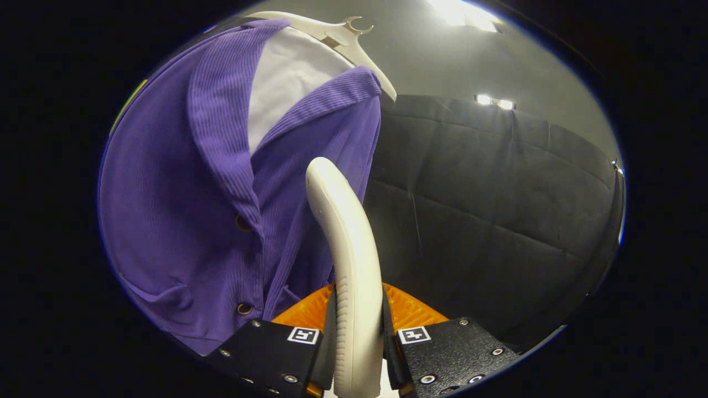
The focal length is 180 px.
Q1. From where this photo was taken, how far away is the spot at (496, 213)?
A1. 45.2 cm

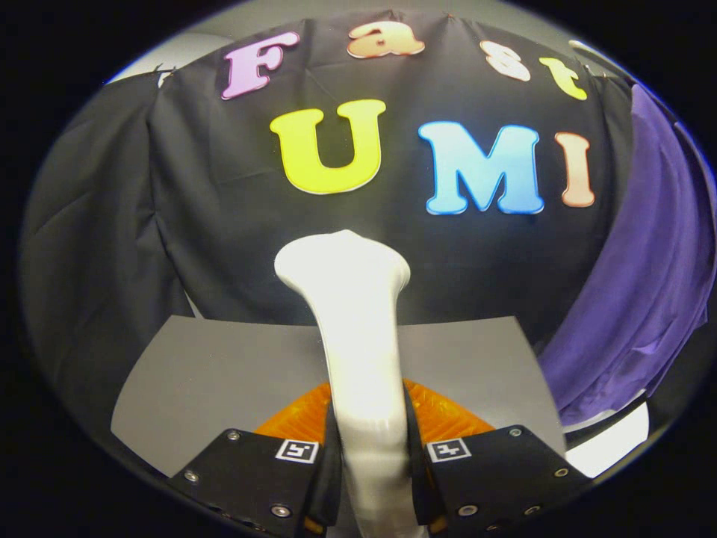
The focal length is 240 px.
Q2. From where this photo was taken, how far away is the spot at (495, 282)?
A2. 71.2 cm

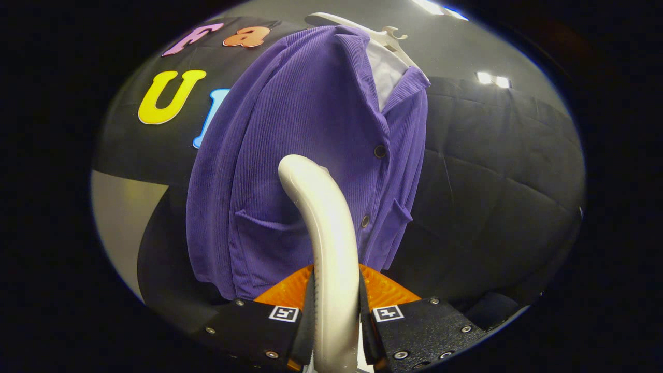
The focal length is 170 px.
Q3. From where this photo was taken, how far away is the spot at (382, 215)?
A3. 28.4 cm

